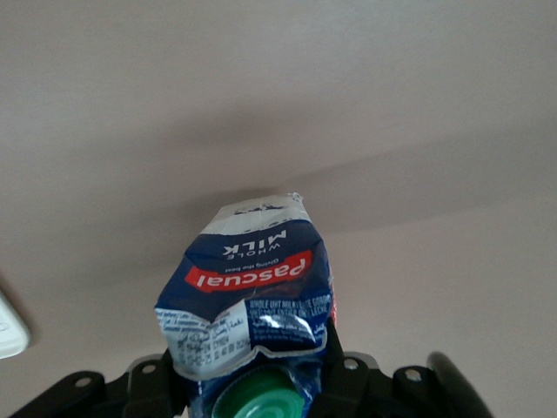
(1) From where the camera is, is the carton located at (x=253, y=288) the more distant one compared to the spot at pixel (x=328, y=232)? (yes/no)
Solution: No.
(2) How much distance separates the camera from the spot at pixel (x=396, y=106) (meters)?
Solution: 0.339 meters.
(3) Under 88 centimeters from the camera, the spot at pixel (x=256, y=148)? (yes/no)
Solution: Yes.
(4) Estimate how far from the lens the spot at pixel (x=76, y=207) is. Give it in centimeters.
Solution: 38.9 centimeters.
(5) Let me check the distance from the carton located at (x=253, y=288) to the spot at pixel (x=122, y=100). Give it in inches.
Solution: 11.5 inches.
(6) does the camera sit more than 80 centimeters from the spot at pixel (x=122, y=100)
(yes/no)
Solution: No.
